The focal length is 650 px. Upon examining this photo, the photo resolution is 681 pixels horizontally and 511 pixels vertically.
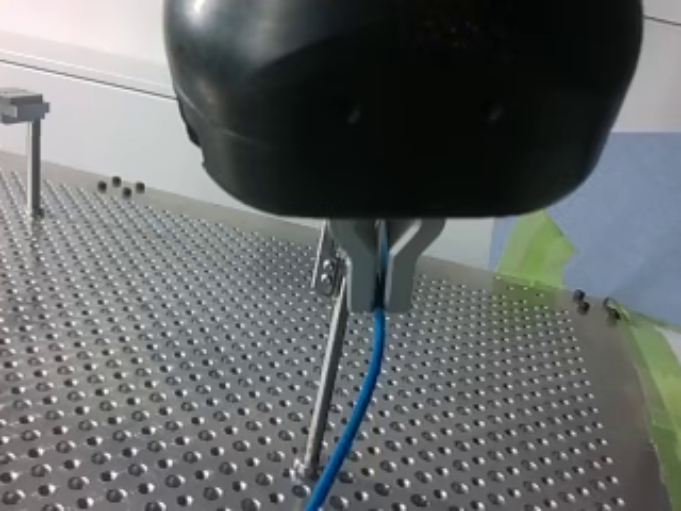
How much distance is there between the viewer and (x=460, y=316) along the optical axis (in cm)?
57.4

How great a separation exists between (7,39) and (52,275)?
1.098 meters

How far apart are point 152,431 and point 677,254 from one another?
2.524 ft

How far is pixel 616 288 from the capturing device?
0.852 meters

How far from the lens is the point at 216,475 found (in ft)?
1.067

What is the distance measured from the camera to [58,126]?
4.155 feet

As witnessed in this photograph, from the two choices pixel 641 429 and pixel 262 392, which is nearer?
pixel 262 392

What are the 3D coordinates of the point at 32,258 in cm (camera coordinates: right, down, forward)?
(-25.0, 0.3, 52.2)

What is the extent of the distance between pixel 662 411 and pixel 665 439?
4.1 cm

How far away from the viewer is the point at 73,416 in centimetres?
34.9

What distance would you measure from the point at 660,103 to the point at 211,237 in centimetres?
94.4

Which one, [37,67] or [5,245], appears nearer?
[5,245]

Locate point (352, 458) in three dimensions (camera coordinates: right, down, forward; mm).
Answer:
(7, 115, 364)

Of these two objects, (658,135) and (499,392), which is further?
(658,135)

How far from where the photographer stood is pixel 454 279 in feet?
2.154

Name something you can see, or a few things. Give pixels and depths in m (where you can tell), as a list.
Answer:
- blue cable (364, 392)
- thin clip post (328, 360): 0.319 m

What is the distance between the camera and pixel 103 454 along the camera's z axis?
325 mm

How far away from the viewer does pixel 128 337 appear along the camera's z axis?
17.16 inches
